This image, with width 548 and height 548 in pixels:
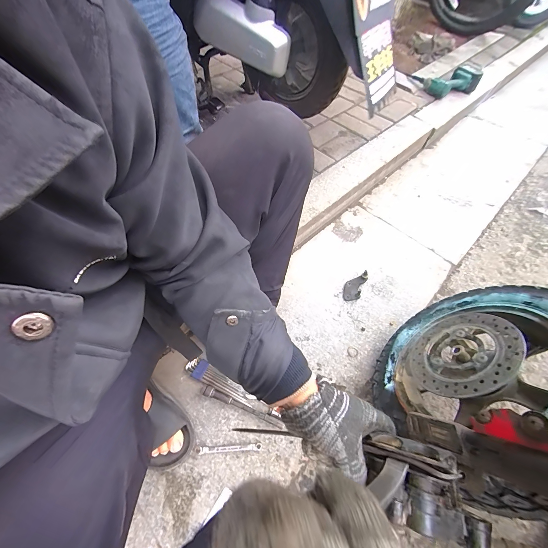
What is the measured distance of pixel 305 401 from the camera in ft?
0.94

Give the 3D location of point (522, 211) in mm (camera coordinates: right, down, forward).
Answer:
(943, -238, 994)

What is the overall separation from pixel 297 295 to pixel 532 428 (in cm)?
54.3

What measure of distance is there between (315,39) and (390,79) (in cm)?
25.1

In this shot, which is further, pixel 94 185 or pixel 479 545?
pixel 479 545

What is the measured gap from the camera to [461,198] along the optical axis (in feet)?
3.33

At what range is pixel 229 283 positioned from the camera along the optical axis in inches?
11.91

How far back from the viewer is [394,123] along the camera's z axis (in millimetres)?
1096

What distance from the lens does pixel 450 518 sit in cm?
22.5

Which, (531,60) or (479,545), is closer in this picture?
(479,545)

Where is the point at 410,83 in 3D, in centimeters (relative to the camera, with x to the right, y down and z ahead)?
(67.4, -94.2, 130.0)

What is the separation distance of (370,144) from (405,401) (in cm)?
91.6

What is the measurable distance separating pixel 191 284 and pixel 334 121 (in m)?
1.09

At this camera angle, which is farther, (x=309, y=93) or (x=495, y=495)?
(x=309, y=93)

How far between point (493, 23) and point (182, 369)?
262.2cm

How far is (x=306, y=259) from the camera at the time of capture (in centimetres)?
85.2

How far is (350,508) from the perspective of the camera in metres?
0.12

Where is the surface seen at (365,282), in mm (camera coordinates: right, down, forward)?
(273, 24, 782)

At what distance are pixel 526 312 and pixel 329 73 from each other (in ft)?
2.55

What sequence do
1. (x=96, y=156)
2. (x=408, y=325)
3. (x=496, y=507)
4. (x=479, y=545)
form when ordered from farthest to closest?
1. (x=408, y=325)
2. (x=496, y=507)
3. (x=479, y=545)
4. (x=96, y=156)

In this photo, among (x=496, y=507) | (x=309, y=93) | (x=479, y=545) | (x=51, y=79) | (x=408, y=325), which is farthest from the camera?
(x=309, y=93)

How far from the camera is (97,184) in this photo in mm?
152

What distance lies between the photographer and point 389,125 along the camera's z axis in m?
1.10
